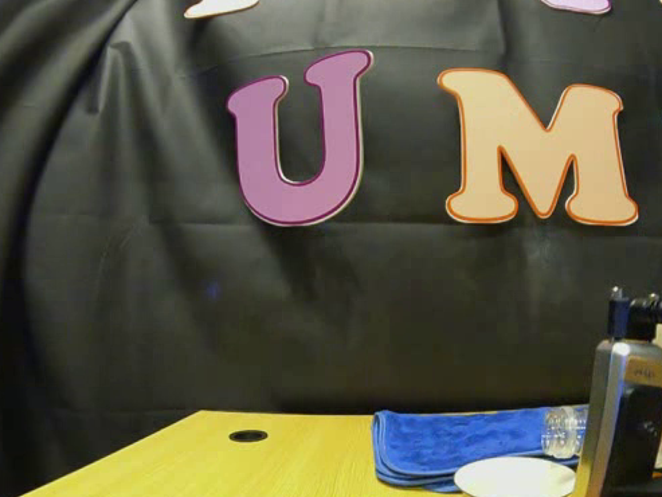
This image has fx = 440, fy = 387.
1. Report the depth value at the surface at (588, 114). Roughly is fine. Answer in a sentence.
Its depth is about 623 mm.
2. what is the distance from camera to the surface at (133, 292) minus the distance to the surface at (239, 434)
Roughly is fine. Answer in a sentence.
The gap is 149 mm.
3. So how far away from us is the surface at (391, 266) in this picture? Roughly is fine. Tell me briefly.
Depth: 645 mm.
